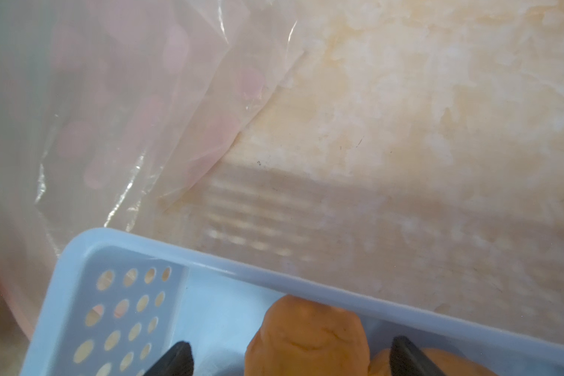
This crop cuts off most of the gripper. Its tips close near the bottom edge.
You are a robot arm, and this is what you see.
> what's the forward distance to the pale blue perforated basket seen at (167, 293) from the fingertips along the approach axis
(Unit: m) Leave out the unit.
0.059
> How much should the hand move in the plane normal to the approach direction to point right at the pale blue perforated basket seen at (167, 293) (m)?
left: 0.081, then down: 0.028
